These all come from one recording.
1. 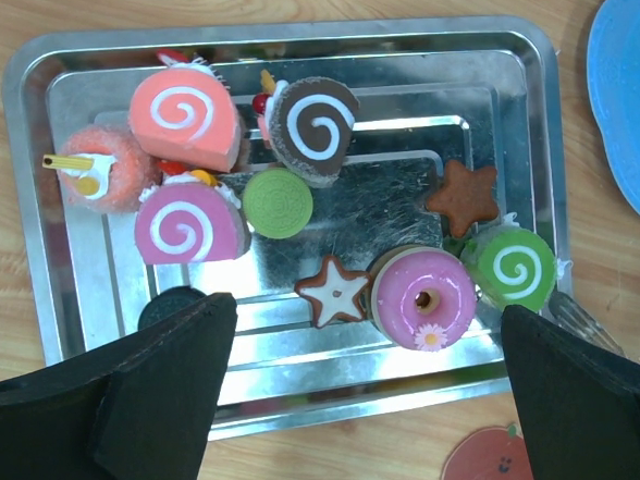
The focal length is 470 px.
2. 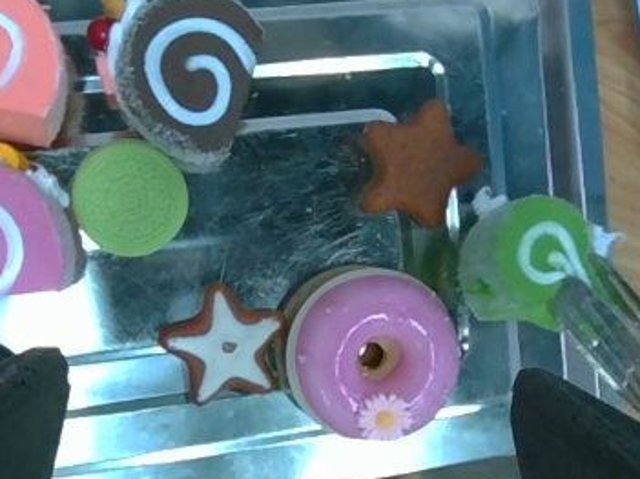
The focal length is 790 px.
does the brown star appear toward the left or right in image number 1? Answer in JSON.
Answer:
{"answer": "right"}
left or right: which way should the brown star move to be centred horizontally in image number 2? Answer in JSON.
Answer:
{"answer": "left"}
